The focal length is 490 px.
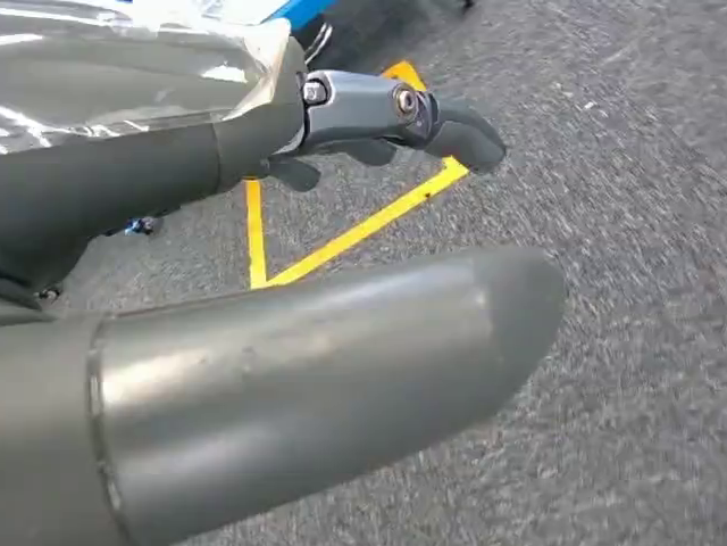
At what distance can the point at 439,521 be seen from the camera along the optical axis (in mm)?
565

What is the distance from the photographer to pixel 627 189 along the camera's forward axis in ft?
2.06

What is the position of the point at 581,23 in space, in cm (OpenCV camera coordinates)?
(37.1, -42.5, 80.8)

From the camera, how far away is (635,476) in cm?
48.0

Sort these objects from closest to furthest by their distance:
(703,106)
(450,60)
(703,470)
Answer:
1. (703,470)
2. (703,106)
3. (450,60)

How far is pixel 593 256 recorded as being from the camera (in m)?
0.61

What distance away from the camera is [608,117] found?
27.28 inches

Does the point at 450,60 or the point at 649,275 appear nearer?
the point at 649,275

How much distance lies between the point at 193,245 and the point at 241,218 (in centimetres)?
13.3

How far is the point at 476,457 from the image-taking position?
1.883 feet

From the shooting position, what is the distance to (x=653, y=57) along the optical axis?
699 millimetres

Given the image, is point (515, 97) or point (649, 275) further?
point (515, 97)

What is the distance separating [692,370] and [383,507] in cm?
39.2

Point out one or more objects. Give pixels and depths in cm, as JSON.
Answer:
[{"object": "grey carpet", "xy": [692, 284], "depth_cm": 53.3}]

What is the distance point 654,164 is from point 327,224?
0.54 m

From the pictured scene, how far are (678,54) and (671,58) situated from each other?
0.01 metres

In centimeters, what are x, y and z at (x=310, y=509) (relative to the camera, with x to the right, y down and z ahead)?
(-7.1, 31.8, 65.5)

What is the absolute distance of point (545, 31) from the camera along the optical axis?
2.764 feet
